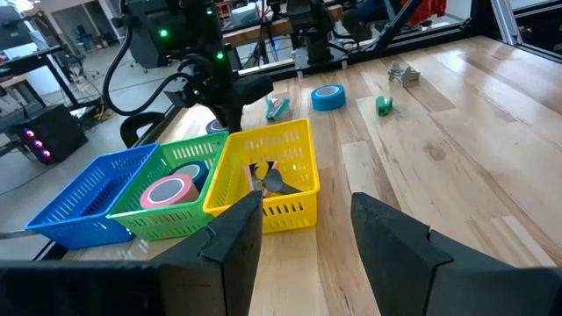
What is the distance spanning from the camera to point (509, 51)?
21.18 inches

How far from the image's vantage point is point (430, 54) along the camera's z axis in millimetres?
625

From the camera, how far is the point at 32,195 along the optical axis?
2613 millimetres

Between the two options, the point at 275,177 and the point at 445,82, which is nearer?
the point at 275,177

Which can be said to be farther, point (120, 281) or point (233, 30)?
point (233, 30)

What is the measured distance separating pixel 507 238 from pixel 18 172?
4264 millimetres

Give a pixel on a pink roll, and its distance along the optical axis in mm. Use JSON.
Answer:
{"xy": [169, 190], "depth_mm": 329}

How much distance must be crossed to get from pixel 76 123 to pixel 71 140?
0.712 ft

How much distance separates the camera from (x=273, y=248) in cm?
28.8

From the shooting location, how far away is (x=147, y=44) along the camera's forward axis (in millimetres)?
346

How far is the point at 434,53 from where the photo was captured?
24.57 inches

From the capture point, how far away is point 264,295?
247 millimetres

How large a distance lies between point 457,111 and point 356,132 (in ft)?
0.48

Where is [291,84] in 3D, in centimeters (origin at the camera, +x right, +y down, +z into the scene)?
(1.9, -18.0, 67.9)

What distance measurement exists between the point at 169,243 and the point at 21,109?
14.116ft

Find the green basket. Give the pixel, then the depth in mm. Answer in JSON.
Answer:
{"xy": [198, 150], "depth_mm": 421}

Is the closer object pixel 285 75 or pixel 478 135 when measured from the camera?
pixel 478 135

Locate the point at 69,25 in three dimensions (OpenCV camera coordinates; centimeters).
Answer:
(-305.7, -193.7, 402.6)

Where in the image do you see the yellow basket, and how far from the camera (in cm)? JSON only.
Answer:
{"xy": [299, 154], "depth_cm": 38.9}

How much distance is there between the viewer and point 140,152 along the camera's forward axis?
1.418 ft
